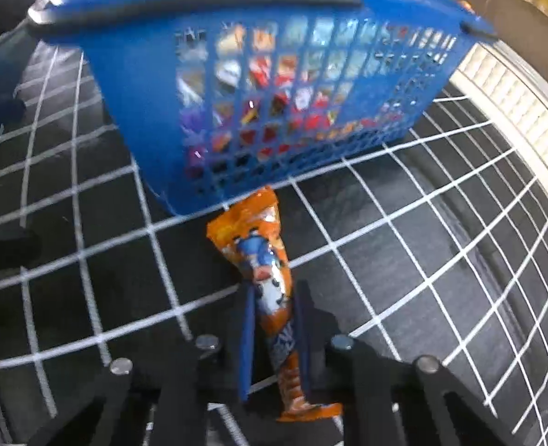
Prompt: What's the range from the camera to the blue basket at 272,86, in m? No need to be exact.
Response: roughly 0.10 m

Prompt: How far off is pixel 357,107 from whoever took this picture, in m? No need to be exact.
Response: roughly 0.14 m

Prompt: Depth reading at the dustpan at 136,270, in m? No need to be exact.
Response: not in the image

